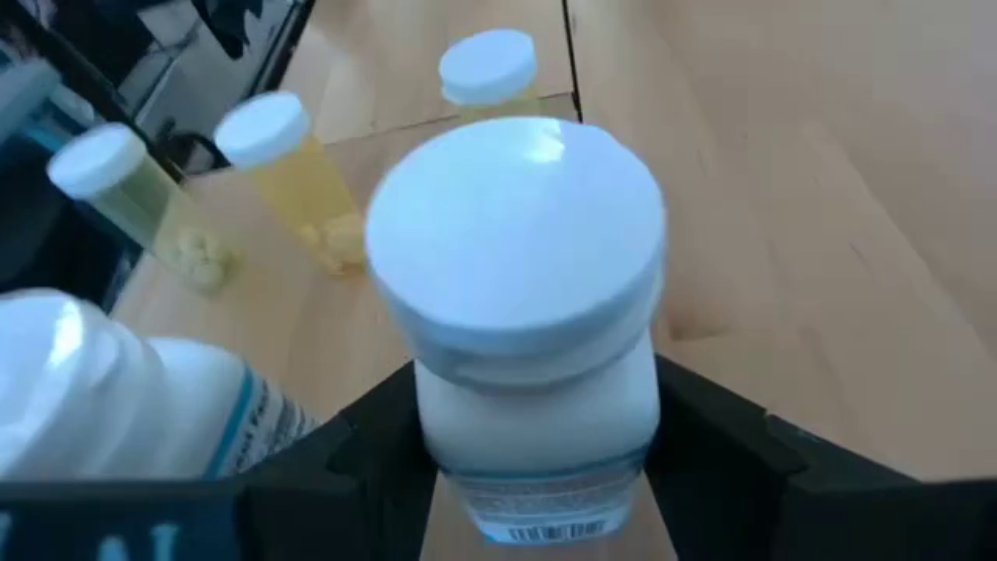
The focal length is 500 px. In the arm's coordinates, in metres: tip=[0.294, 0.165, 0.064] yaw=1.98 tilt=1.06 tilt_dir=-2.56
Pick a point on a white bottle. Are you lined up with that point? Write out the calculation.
White bottle: pixel (522, 318)
Spot straight below the gripper: (545, 360)
Offset right in the image ≈ 0.007 m (as if seen from straight overhead; perspective puts the point's pixel left of the landing spot)
Offset up in the image ≈ -0.022 m (as if seen from straight overhead; perspective puts the point's pixel above the landing spot)
Image right, in the arm's axes = (cos(yaw), sin(yaw)) = (cos(1.98), sin(1.98)) = (-0.398, 0.917)
Image up, in the arm's axes = (-sin(yaw), cos(yaw)) = (-0.917, -0.398)
Move = offset right × image right + offset up × image up = 0.007 × (-0.398, 0.917) + (-0.022) × (-0.917, -0.398) = (0.017, 0.015) m
Target = tip + move = (0.294, 0.165) + (0.017, 0.015) = (0.311, 0.180) m
Length of the move = √(0.017² + 0.015²) = 0.023 m
Lined up (within 0.02 m)? 0.023 ≥ 0.02, so no
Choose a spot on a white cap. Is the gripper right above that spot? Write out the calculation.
White cap: pixel (486, 69)
Spot straight below the gripper: (545, 360)
Offset right in the image ≈ -0.006 m
Offset up in the image ≈ 0.070 m
Image right, in the arm's axes = (cos(yaw), sin(yaw)) = (cos(1.98), sin(1.98)) = (-0.398, 0.917)
Image up, in the arm's axes = (-sin(yaw), cos(yaw)) = (-0.917, -0.398)
Move = offset right × image right + offset up × image up = -0.006 × (-0.398, 0.917) + 0.070 × (-0.917, -0.398) = (-0.062, -0.033) m
Target = tip + move = (0.294, 0.165) + (-0.062, -0.033) = (0.232, 0.132) m
Length of the move = √((-0.062)² + (-0.033)²) = 0.070 m
Lined up (within 0.02 m)? 0.070 ≥ 0.02, so no
